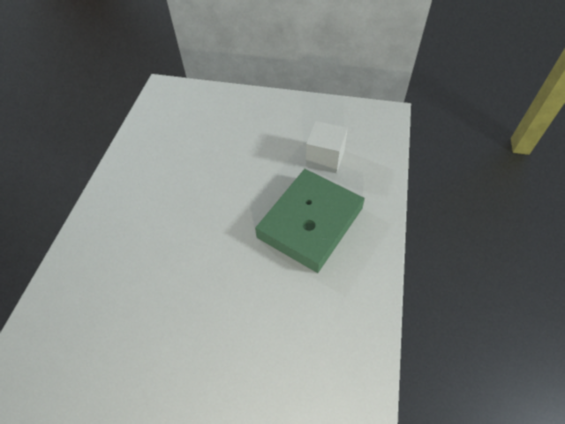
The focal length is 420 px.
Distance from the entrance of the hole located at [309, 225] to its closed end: 0.4 inches
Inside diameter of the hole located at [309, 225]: 0.8 inches
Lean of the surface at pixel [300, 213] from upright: 90 degrees
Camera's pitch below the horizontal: 56 degrees
